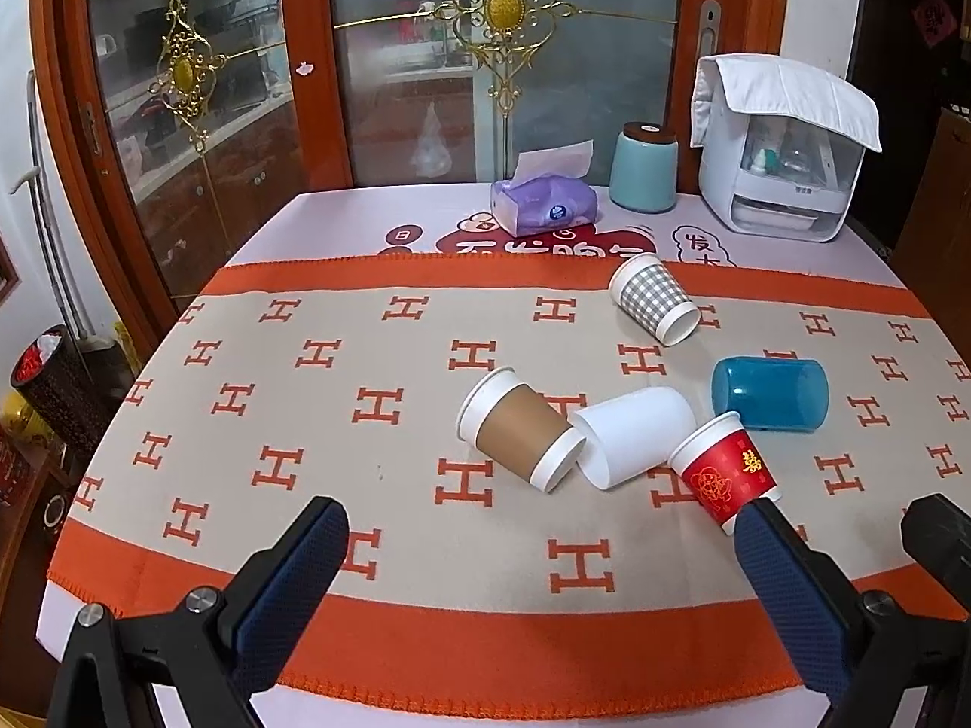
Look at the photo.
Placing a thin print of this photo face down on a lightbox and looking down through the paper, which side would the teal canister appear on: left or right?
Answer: left
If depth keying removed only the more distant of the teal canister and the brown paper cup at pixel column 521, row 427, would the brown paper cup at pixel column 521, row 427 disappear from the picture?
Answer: no
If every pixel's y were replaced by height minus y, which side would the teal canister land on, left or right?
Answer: right
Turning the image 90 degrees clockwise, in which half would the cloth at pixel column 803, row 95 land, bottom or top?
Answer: bottom
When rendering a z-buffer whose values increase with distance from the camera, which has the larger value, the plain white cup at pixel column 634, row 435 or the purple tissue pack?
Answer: the purple tissue pack
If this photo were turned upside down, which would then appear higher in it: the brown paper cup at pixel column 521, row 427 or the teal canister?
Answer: the brown paper cup
